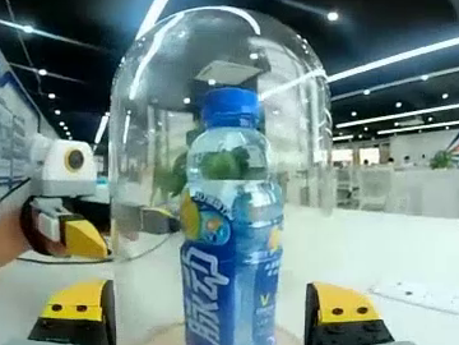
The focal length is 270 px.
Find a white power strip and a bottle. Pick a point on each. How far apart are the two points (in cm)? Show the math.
White power strip: pixel (406, 293), depth ≈ 25.7 cm
Bottle: pixel (232, 198), depth ≈ 14.9 cm
Offset in the image plane ≈ 29.8 cm
Depth offset = 25.7 - 14.9 = 10.8 cm
Straight-line distance = √(offset in the image plane² + depth offset²) = √(29.8² + 10.8²) = 31.7 cm
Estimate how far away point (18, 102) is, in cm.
382.4
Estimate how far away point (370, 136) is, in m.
4.897
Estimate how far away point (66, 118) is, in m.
5.694
